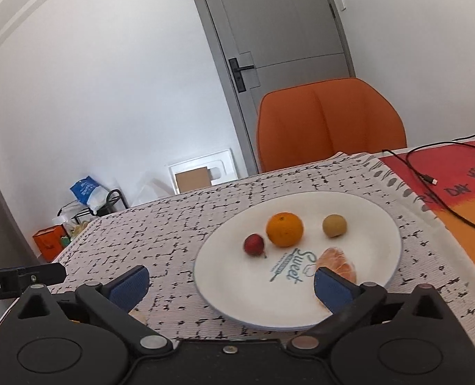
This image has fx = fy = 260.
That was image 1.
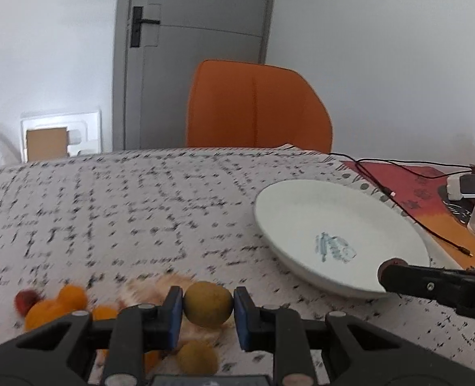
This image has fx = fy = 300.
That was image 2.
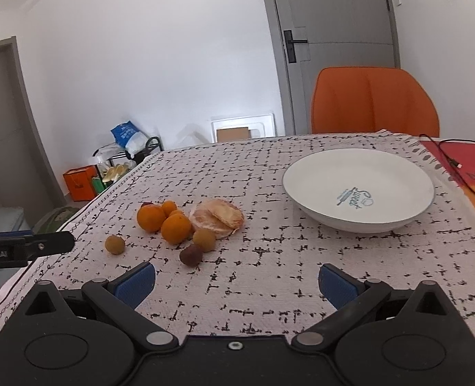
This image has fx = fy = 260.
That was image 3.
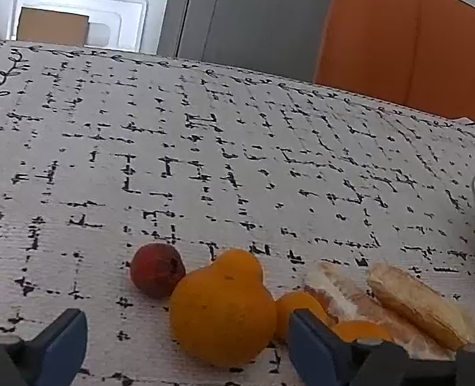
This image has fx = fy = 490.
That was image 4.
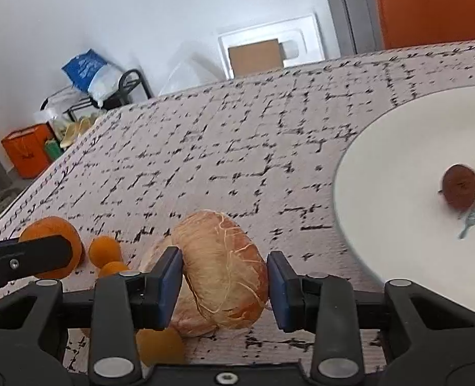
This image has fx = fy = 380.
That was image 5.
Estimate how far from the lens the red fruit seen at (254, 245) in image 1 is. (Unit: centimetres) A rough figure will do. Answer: 28 cm
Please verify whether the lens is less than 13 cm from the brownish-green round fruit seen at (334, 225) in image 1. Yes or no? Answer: No
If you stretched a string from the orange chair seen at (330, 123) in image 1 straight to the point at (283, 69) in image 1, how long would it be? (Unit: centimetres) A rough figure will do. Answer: 94 cm
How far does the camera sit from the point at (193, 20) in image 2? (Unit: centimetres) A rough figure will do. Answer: 146 cm
